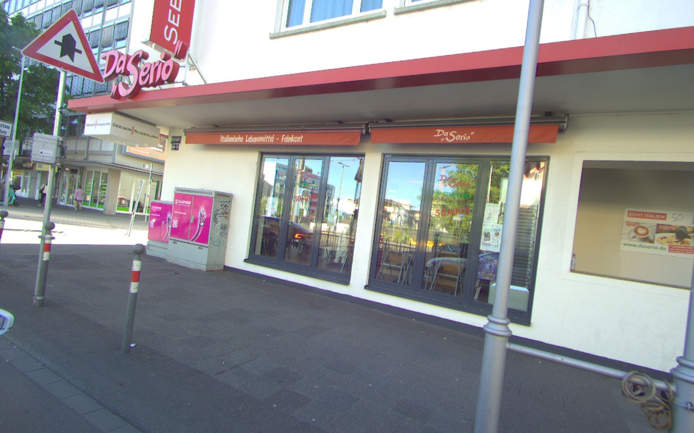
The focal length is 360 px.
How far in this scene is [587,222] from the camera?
6583mm

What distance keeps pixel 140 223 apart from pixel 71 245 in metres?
14.1

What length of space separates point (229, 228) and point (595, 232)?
24.4 feet

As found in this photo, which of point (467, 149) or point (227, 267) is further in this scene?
point (227, 267)

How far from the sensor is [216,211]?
7841 millimetres

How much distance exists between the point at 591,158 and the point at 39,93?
96.7 feet

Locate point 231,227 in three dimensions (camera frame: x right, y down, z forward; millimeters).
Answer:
(-2680, 37, 8181)

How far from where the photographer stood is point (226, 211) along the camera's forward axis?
8.13 m

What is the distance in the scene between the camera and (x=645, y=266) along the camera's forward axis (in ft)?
20.0

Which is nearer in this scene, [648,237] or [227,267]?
[648,237]

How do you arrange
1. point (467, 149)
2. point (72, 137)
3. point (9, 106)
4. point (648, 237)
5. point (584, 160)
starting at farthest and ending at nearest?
point (72, 137) → point (9, 106) → point (648, 237) → point (467, 149) → point (584, 160)

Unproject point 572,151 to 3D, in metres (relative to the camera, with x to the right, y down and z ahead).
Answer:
(3.09, -0.99, 4.92)

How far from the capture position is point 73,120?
28129 millimetres

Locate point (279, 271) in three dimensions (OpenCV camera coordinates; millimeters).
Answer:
(-1421, 905, 7391)

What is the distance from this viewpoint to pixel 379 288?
639cm

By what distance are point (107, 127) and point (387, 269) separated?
7.34m

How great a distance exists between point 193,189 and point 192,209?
3.23ft

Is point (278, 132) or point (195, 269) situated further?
point (195, 269)

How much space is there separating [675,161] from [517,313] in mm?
2687

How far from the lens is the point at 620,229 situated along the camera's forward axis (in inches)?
249

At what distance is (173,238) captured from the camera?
8.35m

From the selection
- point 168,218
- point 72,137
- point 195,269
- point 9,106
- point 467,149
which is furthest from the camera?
point 72,137

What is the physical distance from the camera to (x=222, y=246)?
8.09 metres
